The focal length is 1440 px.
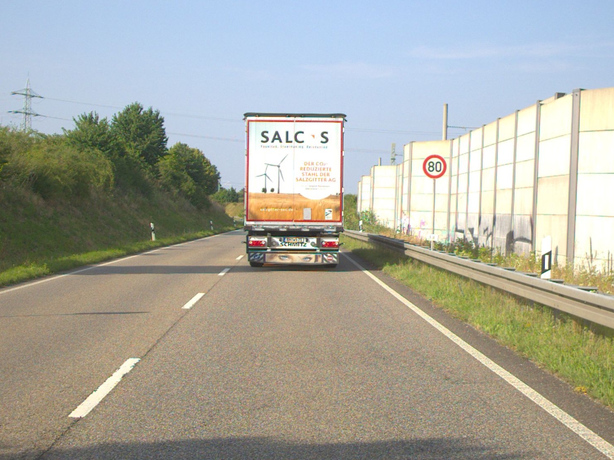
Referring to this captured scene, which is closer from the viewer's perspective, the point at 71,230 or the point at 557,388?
the point at 557,388

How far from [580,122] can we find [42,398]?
26222 mm

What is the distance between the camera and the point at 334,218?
36237 millimetres

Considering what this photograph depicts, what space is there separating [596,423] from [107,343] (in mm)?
7544

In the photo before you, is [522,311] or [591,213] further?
[591,213]

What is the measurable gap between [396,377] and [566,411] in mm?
2642

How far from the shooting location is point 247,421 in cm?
1054

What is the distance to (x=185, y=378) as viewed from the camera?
13.2 m

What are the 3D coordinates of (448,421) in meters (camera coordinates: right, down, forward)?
(1.05, 1.41, 10.66)

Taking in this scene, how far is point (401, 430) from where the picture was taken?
10.1 metres

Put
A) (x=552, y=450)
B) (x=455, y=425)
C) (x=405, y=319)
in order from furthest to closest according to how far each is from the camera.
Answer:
(x=405, y=319) > (x=455, y=425) > (x=552, y=450)

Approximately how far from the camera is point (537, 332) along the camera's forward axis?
17430mm

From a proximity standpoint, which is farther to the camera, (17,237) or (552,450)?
(17,237)

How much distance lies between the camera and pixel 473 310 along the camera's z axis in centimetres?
2128

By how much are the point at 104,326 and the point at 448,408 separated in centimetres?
832

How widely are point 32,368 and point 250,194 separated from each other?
22339mm

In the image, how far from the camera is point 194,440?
9.63 metres

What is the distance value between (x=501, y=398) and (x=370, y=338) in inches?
224

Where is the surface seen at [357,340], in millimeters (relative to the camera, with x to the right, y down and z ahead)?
(600, 1319, 17231)

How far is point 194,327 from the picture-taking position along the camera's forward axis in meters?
18.9

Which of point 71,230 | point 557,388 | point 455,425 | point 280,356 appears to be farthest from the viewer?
point 71,230

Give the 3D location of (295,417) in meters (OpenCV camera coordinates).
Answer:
(-0.08, 1.37, 10.62)

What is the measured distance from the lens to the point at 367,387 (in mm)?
12609
